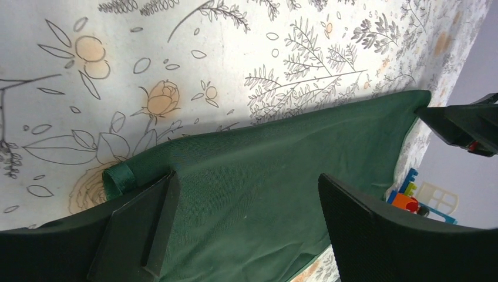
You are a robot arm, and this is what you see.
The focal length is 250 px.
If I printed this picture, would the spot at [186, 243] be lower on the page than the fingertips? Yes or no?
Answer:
Yes
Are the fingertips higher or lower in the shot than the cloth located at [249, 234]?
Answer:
Higher
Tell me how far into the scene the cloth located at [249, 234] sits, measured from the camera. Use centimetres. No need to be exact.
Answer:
23
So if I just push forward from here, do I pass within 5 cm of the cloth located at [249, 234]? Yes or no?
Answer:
No
